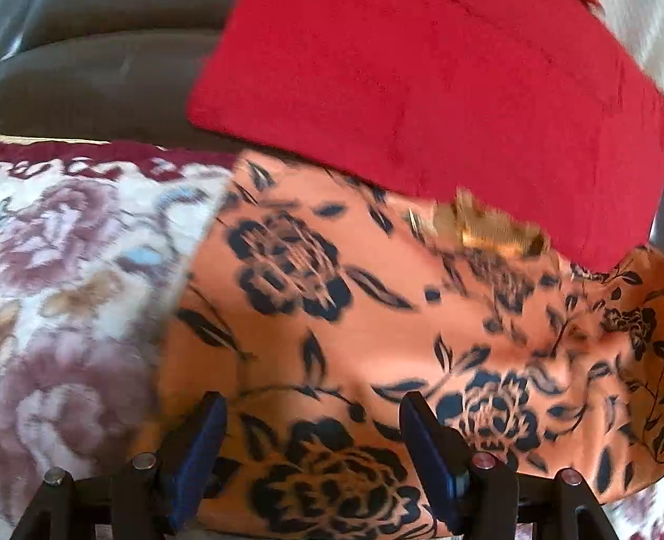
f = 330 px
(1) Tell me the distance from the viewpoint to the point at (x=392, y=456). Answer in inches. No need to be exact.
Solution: 5
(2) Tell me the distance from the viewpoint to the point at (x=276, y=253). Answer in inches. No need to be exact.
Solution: 7
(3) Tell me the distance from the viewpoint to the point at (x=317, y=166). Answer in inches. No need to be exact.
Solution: 14
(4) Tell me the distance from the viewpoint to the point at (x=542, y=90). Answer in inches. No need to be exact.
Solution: 13
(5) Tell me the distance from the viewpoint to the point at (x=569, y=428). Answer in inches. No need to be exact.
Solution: 6
